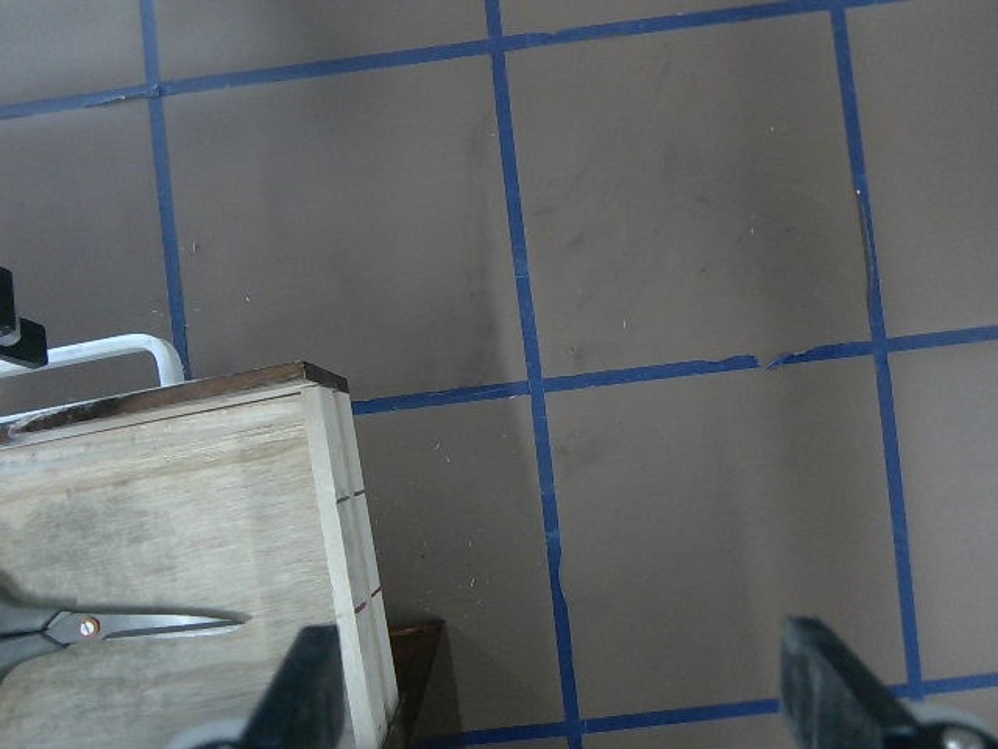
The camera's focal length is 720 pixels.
Q1. What is the projected distance from the fingertips to the scissors seen at (111, 624) along the approach direction? I need it in millimeters. Leave out the unit.
A1. 193

Q2. Relative to the gripper, is the scissors seen at (111, 624) on the left?
A2. yes

